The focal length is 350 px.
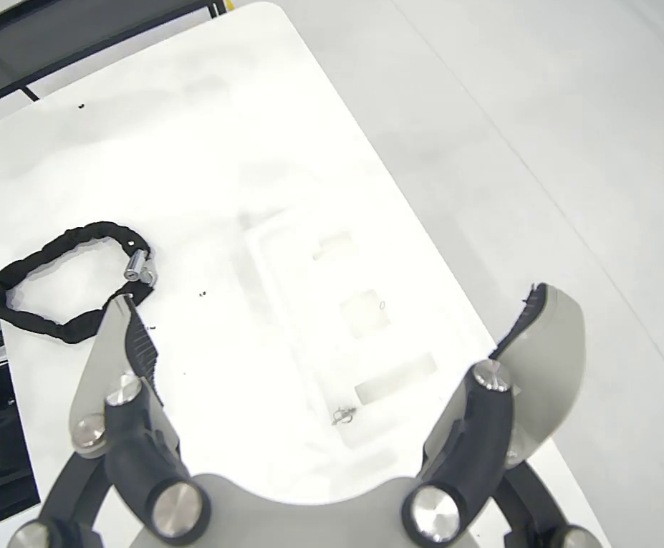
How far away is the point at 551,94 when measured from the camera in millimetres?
1233

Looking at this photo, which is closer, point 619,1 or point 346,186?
point 346,186

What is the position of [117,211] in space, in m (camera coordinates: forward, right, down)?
(0.490, -0.320, -0.091)

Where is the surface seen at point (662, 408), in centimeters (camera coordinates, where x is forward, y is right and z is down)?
(91.8, 92.8, 37.8)

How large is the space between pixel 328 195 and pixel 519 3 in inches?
61.15

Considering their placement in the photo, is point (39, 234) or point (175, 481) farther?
point (39, 234)

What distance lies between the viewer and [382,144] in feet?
3.900

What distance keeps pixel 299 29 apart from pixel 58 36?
33.44 inches

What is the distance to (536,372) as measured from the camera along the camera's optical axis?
7.6 centimetres

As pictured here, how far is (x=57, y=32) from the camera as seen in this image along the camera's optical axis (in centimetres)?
88.9

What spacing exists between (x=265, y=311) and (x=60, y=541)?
38.2 centimetres

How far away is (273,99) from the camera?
0.533 metres

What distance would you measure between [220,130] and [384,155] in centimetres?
76.2

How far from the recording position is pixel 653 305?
100.4 cm

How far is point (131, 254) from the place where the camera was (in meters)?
0.451

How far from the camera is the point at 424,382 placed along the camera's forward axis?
0.382 metres

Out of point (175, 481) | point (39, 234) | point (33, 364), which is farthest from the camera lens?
point (39, 234)

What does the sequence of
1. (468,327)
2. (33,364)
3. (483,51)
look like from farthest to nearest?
(483,51), (33,364), (468,327)

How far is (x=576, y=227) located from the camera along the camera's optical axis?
1083 millimetres

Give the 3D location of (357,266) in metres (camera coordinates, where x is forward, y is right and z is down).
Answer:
(0.422, 0.028, -0.008)

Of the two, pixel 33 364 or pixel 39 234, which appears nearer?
pixel 33 364

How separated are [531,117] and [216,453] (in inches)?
55.05

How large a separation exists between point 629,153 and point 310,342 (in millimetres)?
1392
